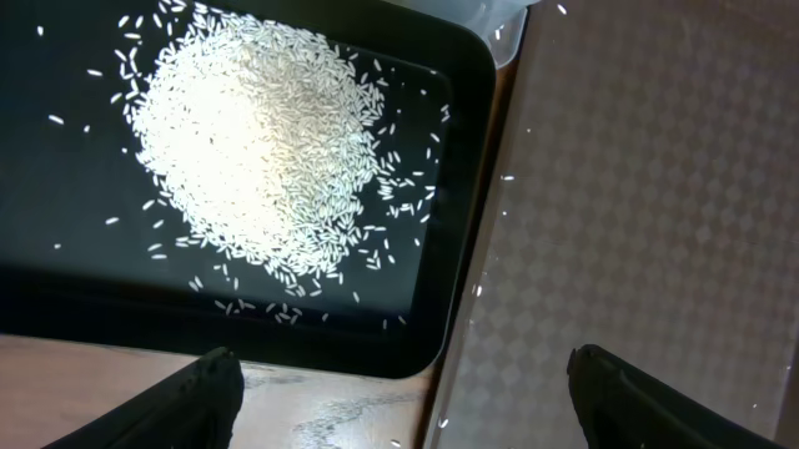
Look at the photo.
<question>How far are the tips of the gripper jaws from the black tray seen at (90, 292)?
[a] 205 mm
[b] 295 mm
[c] 142 mm</question>
<answer>a</answer>
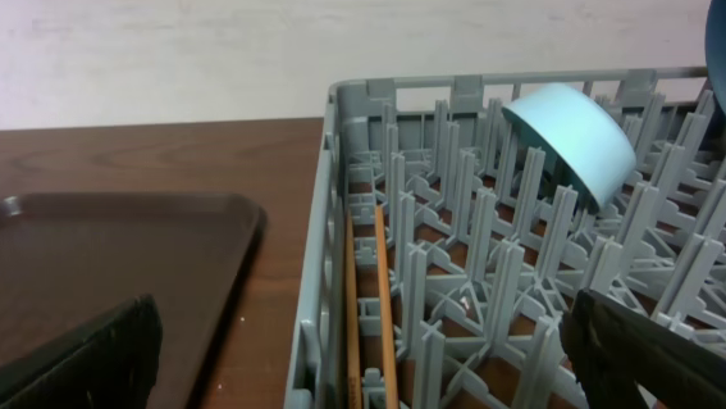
<question>How far are the tips of the gripper jaws from the grey plastic lattice rack seen at (676, 286)?
[a] 101 mm
[b] 242 mm
[c] 157 mm
[d] 65 mm</question>
<answer>b</answer>
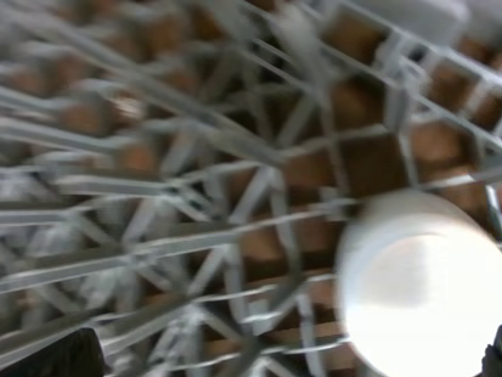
<question>How far are the tips of the gripper jaws from the small white cylindrical cup?
[a] 65 mm
[b] 35 mm
[c] 19 mm</question>
<answer>a</answer>
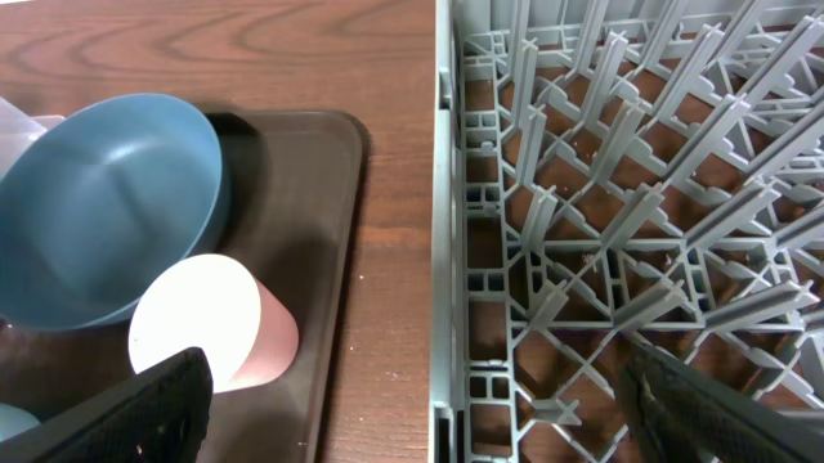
<question>How far are the tips of the gripper jaws from the white cup seen at (207, 309)?
[a] 42 mm
[b] 84 mm
[c] 346 mm
[d] 171 mm</question>
<answer>d</answer>
